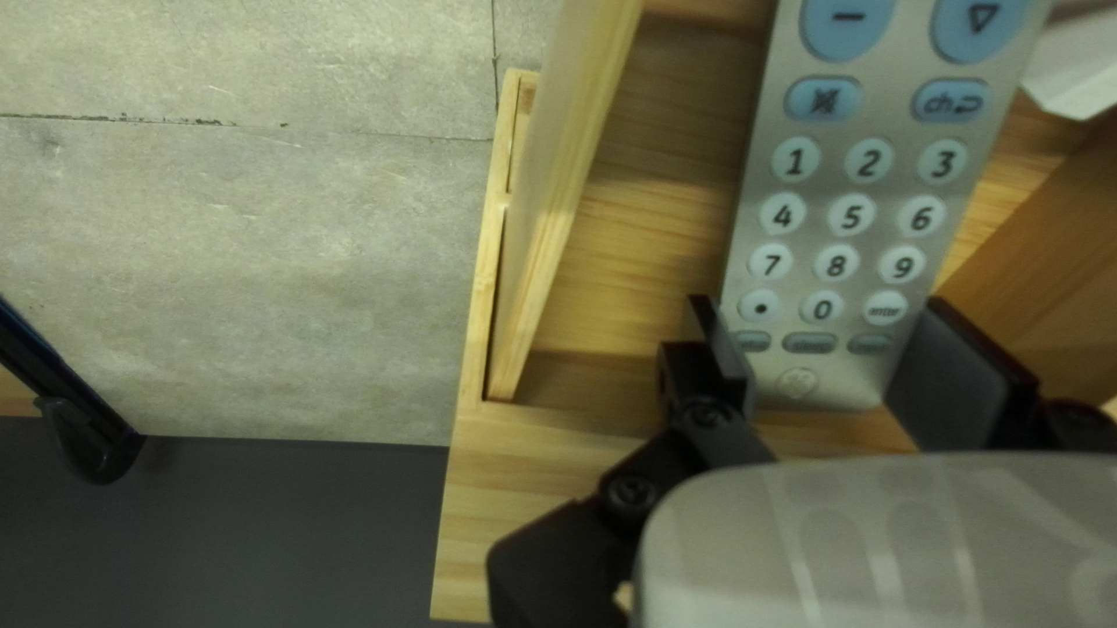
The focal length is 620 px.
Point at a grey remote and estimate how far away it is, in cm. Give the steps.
Pixel: (843, 239)
Edges: (744, 169), (963, 215)
Apparent size = sqrt((963 - 744)**2 + (215 - 169)**2) = 224 px
Physical size ~ 4.8 cm
Depth = focal length * physical size / apparent size = 620 * 4.8 / 224 = 13.3 cm
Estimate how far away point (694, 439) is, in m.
0.11
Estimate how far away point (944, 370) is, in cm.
13.7
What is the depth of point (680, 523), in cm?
7.6
